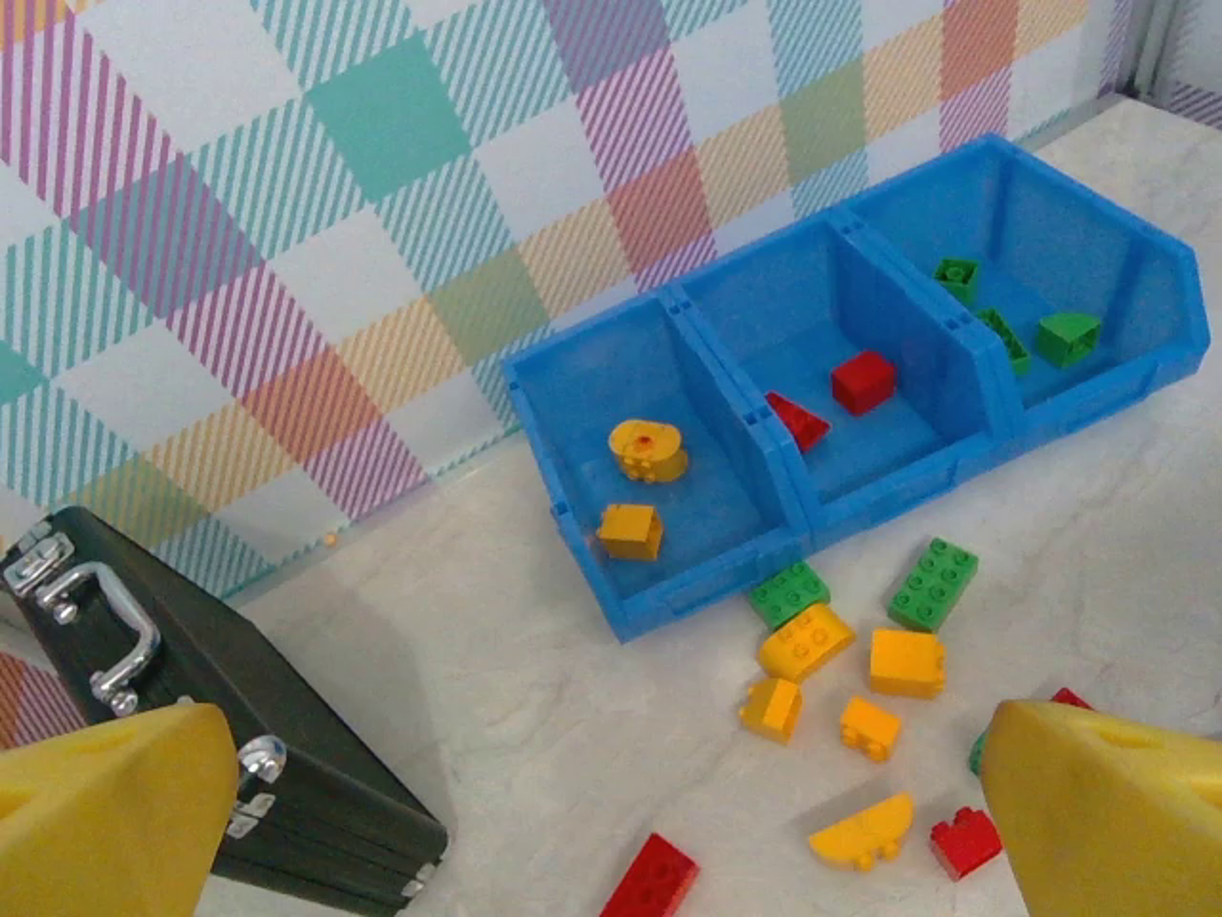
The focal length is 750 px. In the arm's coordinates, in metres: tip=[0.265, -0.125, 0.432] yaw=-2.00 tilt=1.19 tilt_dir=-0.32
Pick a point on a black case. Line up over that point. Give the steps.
Black case: pixel (329, 830)
Where the gripper would land: below the picture
Error right in the picture ≈ -0.227 m
Error up in the picture ≈ 0.079 m
Picture right, in the arm's axes = (cos(yaw), sin(yaw)) = (cos(-2.00), sin(-2.00)) = (-0.416, -0.909)
Picture up, in the arm's axes = (-sin(yaw), cos(yaw)) = (0.909, -0.416)
Move = error right × picture right + error up × picture up = -0.227 × (-0.416, -0.909) + 0.079 × (0.909, -0.416) = (0.166, 0.173) m
Goal = tip + move = (0.265, -0.125) + (0.166, 0.173) = (0.431, 0.048) m
Distance to move = √(0.166² + 0.173²) = 0.240 m
Already lined up (within 0.02 m)? 0.240 ≥ 0.02, so no
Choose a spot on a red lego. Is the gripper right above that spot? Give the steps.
Red lego: pixel (965, 845)
Where the gripper would land: below the picture
Error right in the picture ≈ 0.096 m
Error up in the picture ≈ 0.072 m
Picture right, in the arm's axes = (cos(yaw), sin(yaw)) = (cos(-2.00), sin(-2.00)) = (-0.416, -0.909)
Picture up, in the arm's axes = (-sin(yaw), cos(yaw)) = (0.909, -0.416)
Move = error right × picture right + error up × picture up = 0.096 × (-0.416, -0.909) + 0.072 × (0.909, -0.416) = (0.026, -0.117) m
Goal = tip + move = (0.265, -0.125) + (0.026, -0.117) = (0.291, -0.242) m
Distance to move = √(0.026² + (-0.117)²) = 0.120 m
Lined up (within 0.02 m)? 0.120 ≥ 0.02, so no
